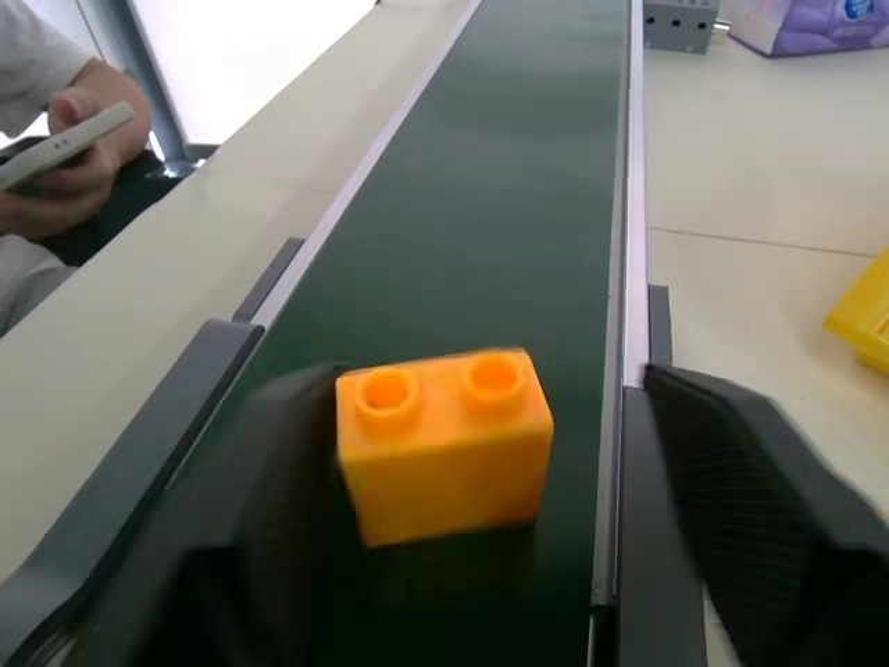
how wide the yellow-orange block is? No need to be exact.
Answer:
I'd say 3 centimetres.
